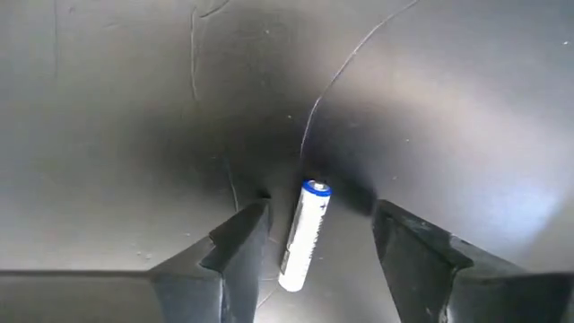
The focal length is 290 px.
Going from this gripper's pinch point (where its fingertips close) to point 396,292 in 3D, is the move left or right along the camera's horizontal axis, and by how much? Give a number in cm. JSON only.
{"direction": "right", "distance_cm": 2.2}

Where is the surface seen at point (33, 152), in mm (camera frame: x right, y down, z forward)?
(-75, -3, 84)

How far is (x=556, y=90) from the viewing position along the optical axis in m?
0.094

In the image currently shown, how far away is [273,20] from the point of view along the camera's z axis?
7.8 centimetres

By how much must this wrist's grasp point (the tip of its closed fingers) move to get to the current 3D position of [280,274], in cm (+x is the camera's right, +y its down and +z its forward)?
(-1.4, 2.5, 0.3)

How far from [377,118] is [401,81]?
1.3 cm

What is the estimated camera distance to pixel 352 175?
0.098m

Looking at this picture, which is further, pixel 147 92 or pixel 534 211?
pixel 534 211

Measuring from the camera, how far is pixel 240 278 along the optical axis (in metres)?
0.069

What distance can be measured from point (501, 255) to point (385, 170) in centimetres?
6.9

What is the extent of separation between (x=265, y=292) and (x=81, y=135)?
85 millimetres

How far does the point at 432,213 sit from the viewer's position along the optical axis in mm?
107

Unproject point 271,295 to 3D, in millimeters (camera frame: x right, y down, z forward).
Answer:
(-7, 52, 114)

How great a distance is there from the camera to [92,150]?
0.086 meters

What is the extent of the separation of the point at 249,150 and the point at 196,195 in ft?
0.076

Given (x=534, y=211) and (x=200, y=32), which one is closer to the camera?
(x=200, y=32)

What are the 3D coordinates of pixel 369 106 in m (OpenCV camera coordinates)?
(0.025, -0.017, 0.089)

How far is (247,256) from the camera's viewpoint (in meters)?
0.073

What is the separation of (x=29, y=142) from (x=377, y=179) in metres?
0.107

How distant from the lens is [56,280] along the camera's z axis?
34mm

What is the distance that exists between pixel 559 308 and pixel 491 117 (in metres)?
0.072

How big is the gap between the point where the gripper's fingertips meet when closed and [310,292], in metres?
0.033

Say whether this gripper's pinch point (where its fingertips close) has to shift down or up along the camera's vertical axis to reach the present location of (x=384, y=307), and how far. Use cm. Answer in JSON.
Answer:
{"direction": "down", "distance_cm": 4.3}

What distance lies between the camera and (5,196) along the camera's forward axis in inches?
3.48
